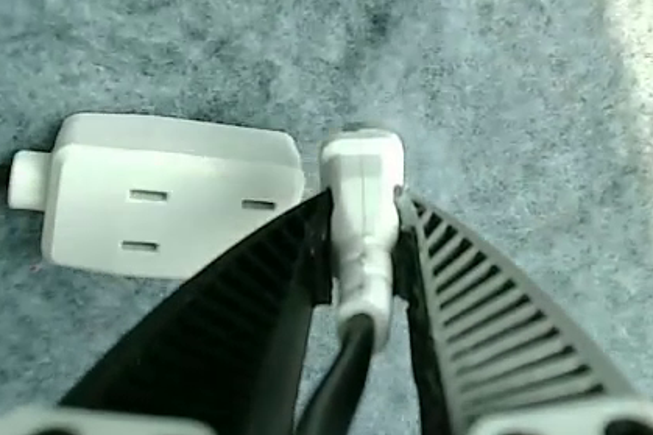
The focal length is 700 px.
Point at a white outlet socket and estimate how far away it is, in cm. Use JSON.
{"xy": [172, 194], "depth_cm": 14.7}
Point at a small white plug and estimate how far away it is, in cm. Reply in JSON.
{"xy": [360, 167], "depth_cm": 12.6}
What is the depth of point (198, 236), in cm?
15.3
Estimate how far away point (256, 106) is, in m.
0.157
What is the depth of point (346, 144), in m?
0.129
